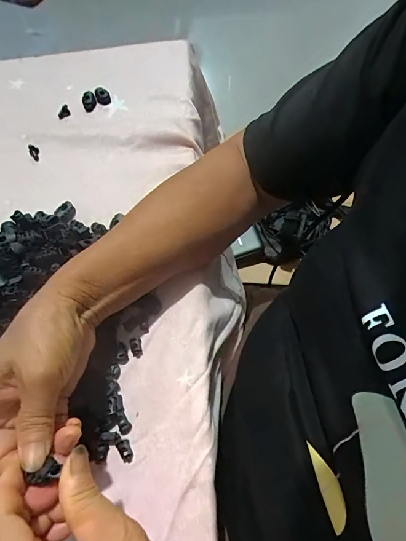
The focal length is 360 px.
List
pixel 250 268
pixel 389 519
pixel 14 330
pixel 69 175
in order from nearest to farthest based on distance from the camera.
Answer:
1. pixel 389 519
2. pixel 14 330
3. pixel 69 175
4. pixel 250 268

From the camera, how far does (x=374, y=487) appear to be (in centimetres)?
18.4

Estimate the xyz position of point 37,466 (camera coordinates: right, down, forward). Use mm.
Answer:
(-101, 120, 218)

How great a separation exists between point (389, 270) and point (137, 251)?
0.613ft

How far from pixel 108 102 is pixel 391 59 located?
1.143ft

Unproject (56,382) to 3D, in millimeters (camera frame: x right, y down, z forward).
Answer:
(-96, 73, 235)

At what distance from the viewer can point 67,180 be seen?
419mm

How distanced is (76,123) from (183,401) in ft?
1.210

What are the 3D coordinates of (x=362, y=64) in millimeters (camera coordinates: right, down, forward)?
(104, -135, 237)

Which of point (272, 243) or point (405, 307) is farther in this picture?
point (272, 243)

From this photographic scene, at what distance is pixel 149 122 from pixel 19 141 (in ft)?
0.532

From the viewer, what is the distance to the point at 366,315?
0.199 metres

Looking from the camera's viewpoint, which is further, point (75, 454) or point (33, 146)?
point (33, 146)

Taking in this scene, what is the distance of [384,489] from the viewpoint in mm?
180

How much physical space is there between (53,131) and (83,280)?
0.278m

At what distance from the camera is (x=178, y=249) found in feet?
1.028

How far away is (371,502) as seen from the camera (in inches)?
7.22

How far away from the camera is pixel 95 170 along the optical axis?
16.65 inches

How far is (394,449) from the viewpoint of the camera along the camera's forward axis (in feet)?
0.588

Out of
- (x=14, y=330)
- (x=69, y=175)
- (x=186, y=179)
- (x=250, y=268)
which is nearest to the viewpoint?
(x=14, y=330)

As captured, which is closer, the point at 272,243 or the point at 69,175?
the point at 69,175

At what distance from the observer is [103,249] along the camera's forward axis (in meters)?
0.291

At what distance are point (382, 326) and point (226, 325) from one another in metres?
0.195
